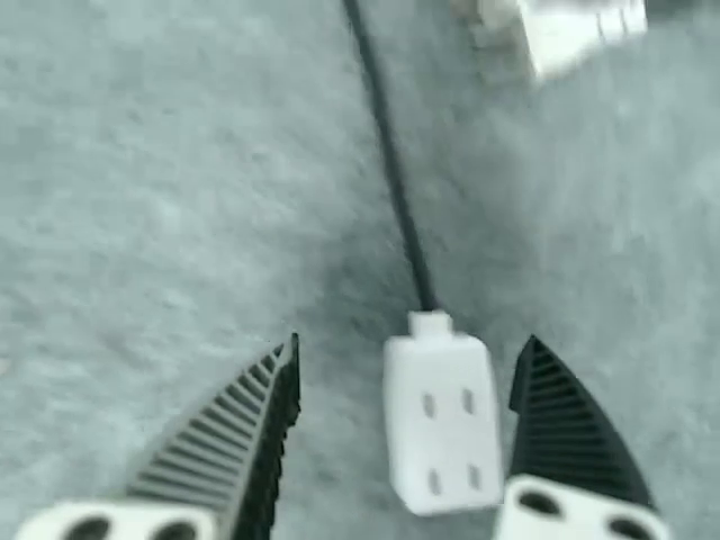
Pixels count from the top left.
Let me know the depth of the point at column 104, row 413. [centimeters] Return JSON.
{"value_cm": 15.7}

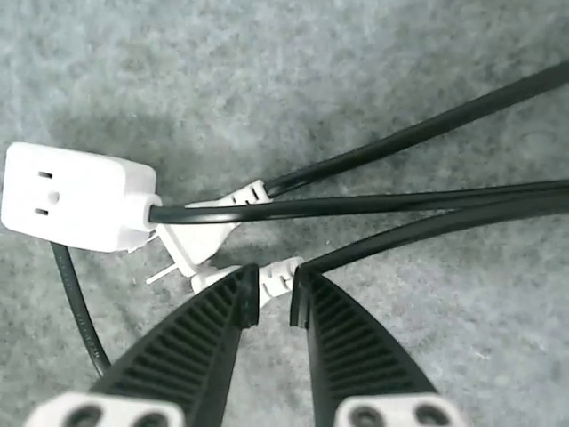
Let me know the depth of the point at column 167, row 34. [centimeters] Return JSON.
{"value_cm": 13.5}

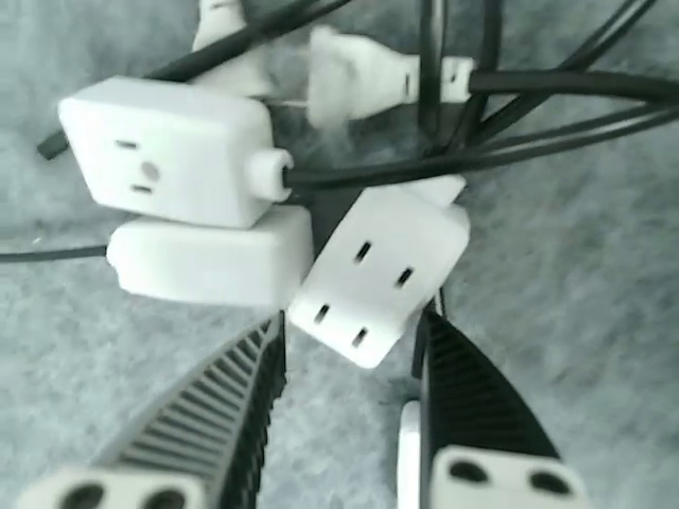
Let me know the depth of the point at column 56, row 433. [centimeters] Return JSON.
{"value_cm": 19.0}

